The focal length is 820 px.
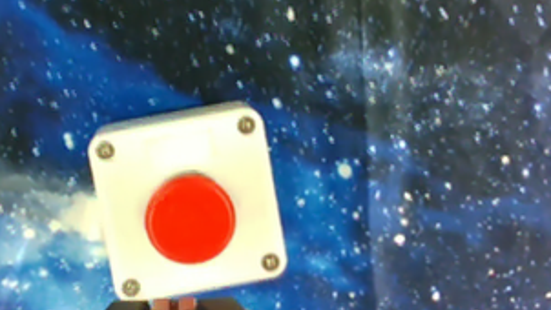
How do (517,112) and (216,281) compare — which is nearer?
(216,281)

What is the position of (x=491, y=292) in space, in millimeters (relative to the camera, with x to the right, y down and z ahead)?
(106, 67, 429)

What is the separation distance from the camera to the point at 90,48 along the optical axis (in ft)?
1.26

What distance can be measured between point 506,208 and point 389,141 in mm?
67

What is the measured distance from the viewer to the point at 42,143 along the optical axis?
0.39 metres

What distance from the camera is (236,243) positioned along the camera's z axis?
1.111ft

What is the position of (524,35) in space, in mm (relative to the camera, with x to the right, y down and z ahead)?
(119, -58, 413)

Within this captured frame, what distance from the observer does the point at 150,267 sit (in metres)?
0.34

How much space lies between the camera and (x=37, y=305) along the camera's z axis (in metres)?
0.40

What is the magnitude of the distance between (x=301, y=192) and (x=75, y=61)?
0.13 meters

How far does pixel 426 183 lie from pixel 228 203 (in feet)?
0.45

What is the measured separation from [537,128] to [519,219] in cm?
4.6

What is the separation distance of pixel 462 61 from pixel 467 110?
0.95 inches

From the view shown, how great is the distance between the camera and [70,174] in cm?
39.2

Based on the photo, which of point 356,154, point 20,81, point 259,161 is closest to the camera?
point 259,161

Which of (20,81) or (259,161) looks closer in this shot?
(259,161)

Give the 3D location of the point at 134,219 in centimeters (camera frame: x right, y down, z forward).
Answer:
(-5.7, 2.6, 33.1)

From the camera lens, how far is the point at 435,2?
0.41m

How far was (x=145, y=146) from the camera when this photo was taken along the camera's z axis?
32.9 centimetres

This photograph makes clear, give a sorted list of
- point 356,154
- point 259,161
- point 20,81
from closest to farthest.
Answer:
point 259,161
point 20,81
point 356,154

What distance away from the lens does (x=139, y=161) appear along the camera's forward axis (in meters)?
0.33

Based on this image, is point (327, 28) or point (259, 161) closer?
point (259, 161)

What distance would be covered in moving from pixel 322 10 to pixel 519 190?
0.13 meters
